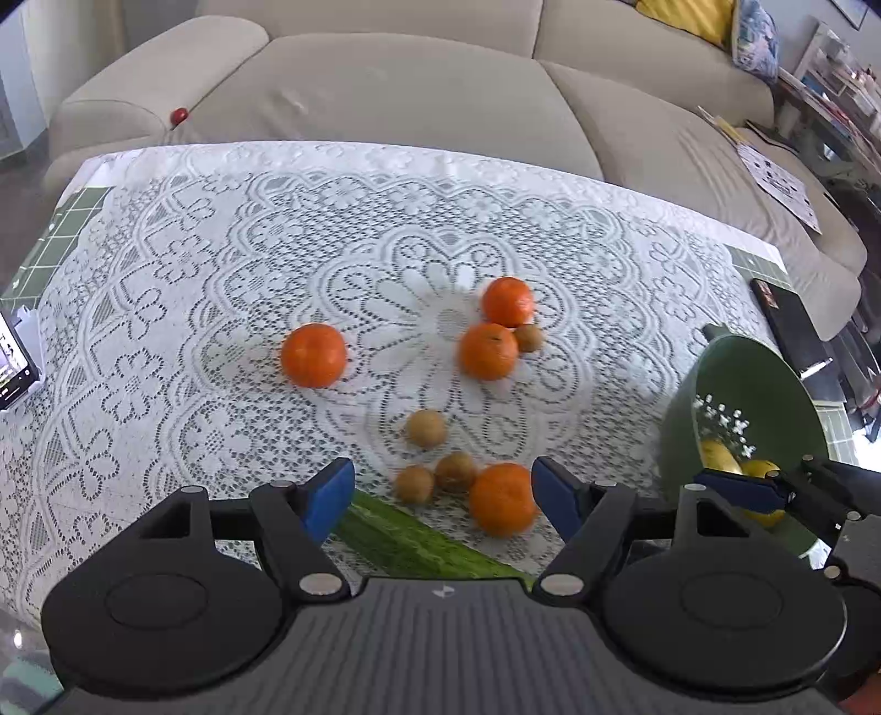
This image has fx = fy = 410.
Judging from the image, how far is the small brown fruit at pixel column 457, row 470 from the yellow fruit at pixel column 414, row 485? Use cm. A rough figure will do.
3 cm
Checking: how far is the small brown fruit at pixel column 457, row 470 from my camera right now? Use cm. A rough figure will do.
26 cm
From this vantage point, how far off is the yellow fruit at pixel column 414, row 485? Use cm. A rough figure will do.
25 cm
